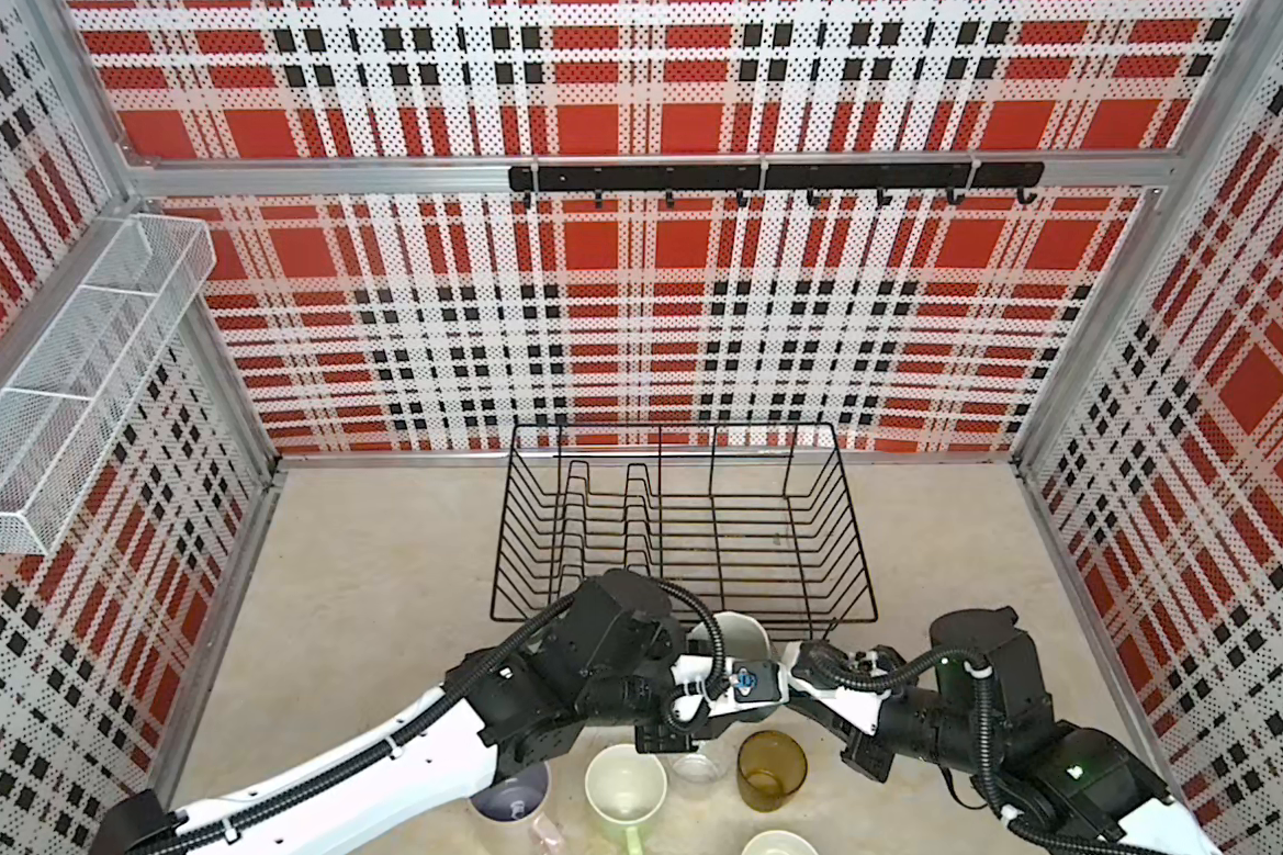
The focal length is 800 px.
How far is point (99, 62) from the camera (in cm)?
83.4
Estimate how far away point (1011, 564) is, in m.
1.11
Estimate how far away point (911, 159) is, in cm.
90.3
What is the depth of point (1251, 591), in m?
0.84
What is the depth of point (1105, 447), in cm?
109.1
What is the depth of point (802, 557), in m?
1.10
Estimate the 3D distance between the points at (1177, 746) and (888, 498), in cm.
46.8
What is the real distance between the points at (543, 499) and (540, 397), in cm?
17.4
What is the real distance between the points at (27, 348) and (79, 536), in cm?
20.8
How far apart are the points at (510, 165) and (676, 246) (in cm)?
23.1
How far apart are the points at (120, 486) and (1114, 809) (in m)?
1.00
